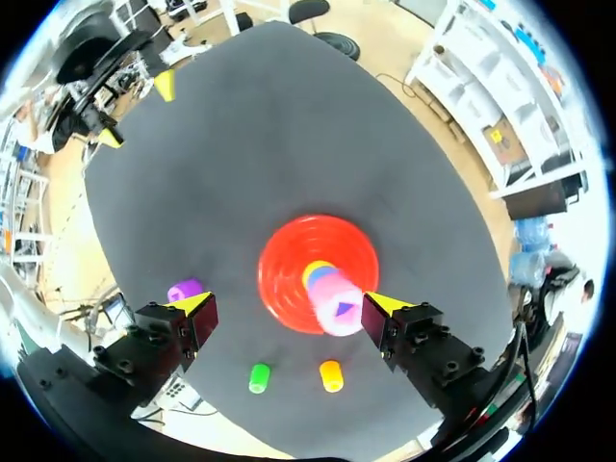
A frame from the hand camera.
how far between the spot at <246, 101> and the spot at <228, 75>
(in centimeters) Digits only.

9.8

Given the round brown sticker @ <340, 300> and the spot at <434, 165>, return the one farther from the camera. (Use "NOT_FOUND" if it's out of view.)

NOT_FOUND

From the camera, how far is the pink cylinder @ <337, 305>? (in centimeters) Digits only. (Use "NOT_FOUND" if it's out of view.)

12.5

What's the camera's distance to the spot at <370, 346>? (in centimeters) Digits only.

27.3

